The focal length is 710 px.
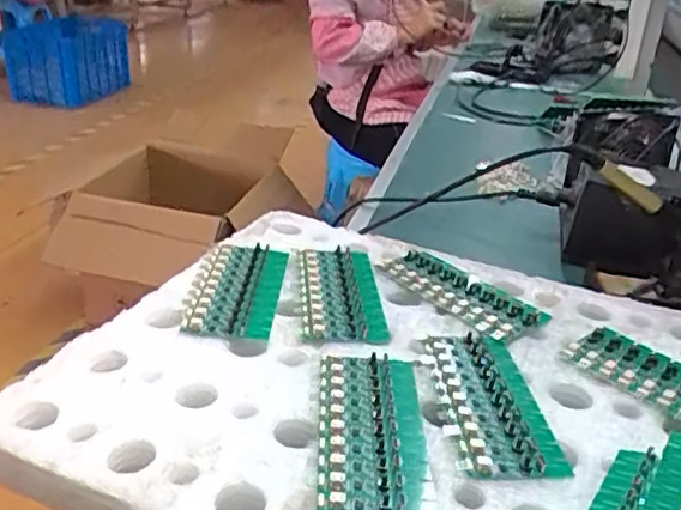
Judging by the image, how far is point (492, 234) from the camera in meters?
0.766

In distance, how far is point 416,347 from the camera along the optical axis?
0.495 meters

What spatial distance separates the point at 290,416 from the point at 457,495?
0.109 meters

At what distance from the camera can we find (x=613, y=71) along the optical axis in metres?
1.393

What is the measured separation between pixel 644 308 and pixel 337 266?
0.840 ft

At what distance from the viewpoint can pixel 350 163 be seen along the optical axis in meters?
1.931

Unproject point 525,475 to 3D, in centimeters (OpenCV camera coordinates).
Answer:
(10.4, 12.4, 39.6)

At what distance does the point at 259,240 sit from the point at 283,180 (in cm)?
139.4

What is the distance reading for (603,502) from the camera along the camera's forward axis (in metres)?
0.378

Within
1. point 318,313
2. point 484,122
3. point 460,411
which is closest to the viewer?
point 460,411

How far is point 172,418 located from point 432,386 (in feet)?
0.543

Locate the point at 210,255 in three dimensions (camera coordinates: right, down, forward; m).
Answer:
(-0.108, 0.000, 0.587)

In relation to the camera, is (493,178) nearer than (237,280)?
No

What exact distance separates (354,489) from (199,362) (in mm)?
149

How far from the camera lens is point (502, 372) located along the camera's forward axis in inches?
18.89

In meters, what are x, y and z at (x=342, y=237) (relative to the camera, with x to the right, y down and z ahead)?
(0.002, -0.016, 0.657)

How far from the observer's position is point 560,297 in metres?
0.590

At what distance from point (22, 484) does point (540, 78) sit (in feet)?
4.598

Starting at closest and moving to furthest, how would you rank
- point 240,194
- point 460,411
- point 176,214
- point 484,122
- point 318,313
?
point 460,411, point 318,313, point 484,122, point 176,214, point 240,194

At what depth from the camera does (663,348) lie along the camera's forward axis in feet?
1.728

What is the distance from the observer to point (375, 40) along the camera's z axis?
5.853 feet

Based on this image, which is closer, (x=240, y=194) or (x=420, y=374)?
(x=420, y=374)

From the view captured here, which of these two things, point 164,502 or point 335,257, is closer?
point 164,502
